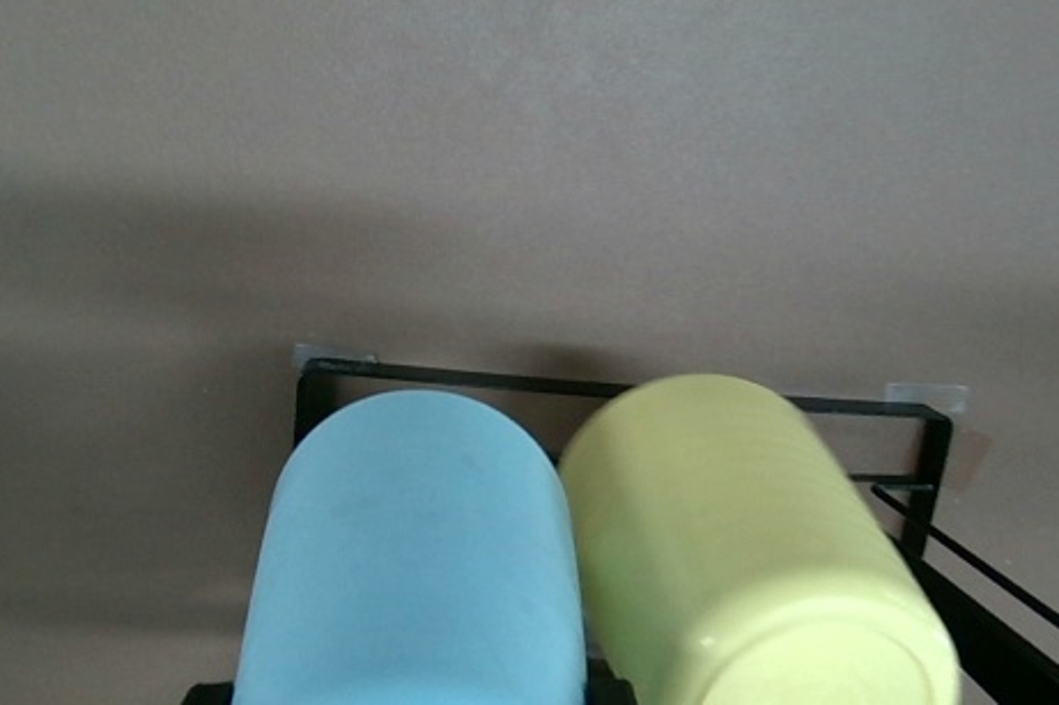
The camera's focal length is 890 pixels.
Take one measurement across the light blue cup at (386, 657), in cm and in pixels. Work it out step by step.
True span ≈ 5.5 cm
Edges: (242, 657), (584, 657)
Apparent span = 584 − 242 = 342 px
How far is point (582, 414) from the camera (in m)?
0.313
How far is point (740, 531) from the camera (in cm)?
17.5
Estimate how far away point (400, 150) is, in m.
0.283
